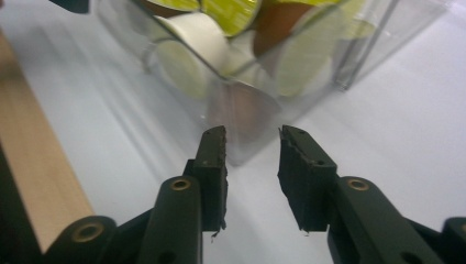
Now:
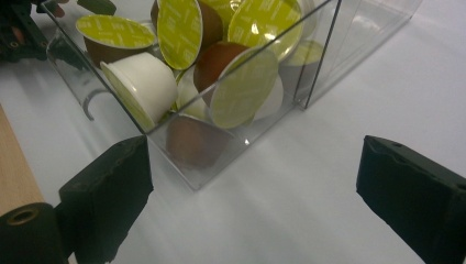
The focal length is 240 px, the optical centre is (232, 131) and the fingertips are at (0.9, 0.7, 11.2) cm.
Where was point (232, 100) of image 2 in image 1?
[298, 61]
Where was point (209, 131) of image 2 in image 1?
[261, 100]
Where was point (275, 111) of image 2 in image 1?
[318, 89]
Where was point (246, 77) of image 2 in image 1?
[316, 37]
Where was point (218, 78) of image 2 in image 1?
[292, 33]
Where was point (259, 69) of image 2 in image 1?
[328, 31]
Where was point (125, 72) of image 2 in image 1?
[182, 27]
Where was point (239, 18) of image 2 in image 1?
out of view
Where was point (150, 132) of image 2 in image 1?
[227, 78]
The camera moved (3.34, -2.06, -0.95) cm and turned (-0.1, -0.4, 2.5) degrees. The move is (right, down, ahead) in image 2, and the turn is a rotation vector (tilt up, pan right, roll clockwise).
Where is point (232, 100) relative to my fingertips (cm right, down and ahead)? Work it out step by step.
Match in image 1: (298, 61)
Lens distortion: small
Corrected for the turn = (298, 61) rotated by (0.1, 0.4, -2.5) degrees = (297, 58)
Parallax in x = 297 - 232 = 65 px
Pixels from centre = 297 - 232 = 65 px
Depth = (focal length × move right - pixels from centre × move ahead) / parallax = (240 × 3.34 - 65 × (-0.95)) / 65 = (801.6 - (-61.75)) / 65 = 863.35 / 65 = 13.3 cm
Right of the camera = (x - centre x) × depth / focal length = (232 - 232) × 13.3 / 240 = 0.0 cm
Down from the camera = (y - centre y) × depth / focal length = (100 - 131) × 13.3 / 240 = -1.7 cm
From the fingertips = (right, down, depth) - fingertips = (0.0, -1.7, 13.3) - (0.9, 0.7, 11.2) = (-0.9, -2.4, 2.1) cm
Between the fingers? no
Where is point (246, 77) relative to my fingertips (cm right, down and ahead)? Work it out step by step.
Match in image 1: (316, 37)
Lens distortion: small
Corrected for the turn = (316, 37) rotated by (0.1, 0.4, -2.5) degrees = (314, 33)
Parallax in x = 314 - 246 = 68 px
Pixels from centre = 314 - 232 = 82 px
Depth = (focal length × move right - pixels from centre × move ahead) / parallax = (240 × 3.34 - 82 × (-0.95)) / 68 = (801.6 - (-77.9)) / 68 = 879.5 / 68 = 12.9 cm
Right of the camera = (x - centre x) × depth / focal length = (246 - 232) × 12.9 / 240 = 0.8 cm
Down from the camera = (y - centre y) × depth / focal length = (77 - 131) × 12.9 / 240 = -2.9 cm
From the fingertips = (right, down, depth) - fingertips = (0.8, -2.9, 12.9) - (0.9, 0.7, 11.2) = (-0.1, -3.6, 1.7) cm
Between the fingers? no
